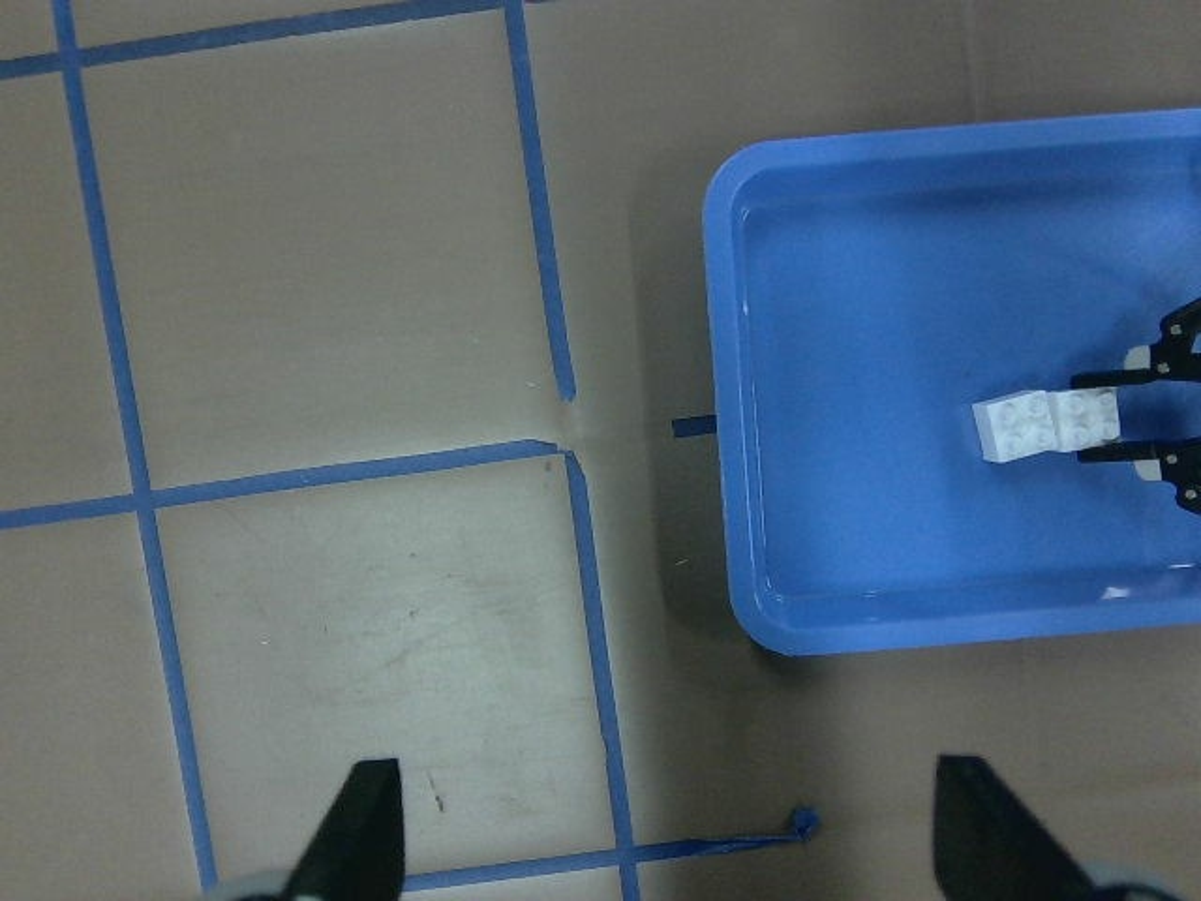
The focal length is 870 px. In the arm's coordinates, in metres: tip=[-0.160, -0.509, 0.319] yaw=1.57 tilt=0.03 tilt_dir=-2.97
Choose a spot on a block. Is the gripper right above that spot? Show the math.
Block: pixel (1016, 423)
Where the gripper would land: (631, 513)
Offset right in the image: about 0.202 m
Offset up in the image: about 0.050 m
Image right, in the arm's axes = (cos(yaw), sin(yaw)) = (cos(1.57), sin(1.57)) = (0.001, 1.000)
Image up, in the arm's axes = (-sin(yaw), cos(yaw)) = (-1.000, 0.001)
Move = offset right * image right + offset up * image up = 0.202 * (0.001, 1.000) + 0.050 * (-1.000, 0.001) = (-0.050, 0.202) m
Goal = tip + move = (-0.160, -0.509) + (-0.050, 0.202) = (-0.210, -0.307) m
Distance to move = sqrt((-0.050)^2 + 0.202^2) = 0.208 m
Lined up (within 0.02 m)? 0.208 >= 0.02, so no
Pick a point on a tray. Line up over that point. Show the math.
Tray: pixel (903, 276)
Where the gripper would land: (631, 513)
Offset right in the image: about 0.148 m
Offset up in the image: about 0.129 m
Image right, in the arm's axes = (cos(yaw), sin(yaw)) = (cos(1.57), sin(1.57)) = (0.001, 1.000)
Image up, in the arm's axes = (-sin(yaw), cos(yaw)) = (-1.000, 0.001)
Move = offset right * image right + offset up * image up = 0.148 * (0.001, 1.000) + 0.129 * (-1.000, 0.001) = (-0.129, 0.148) m
Goal = tip + move = (-0.160, -0.509) + (-0.129, 0.148) = (-0.289, -0.361) m
Distance to move = sqrt((-0.129)^2 + 0.148^2) = 0.196 m
Lined up to begin with (within 0.02 m)? 0.196 >= 0.02, so no
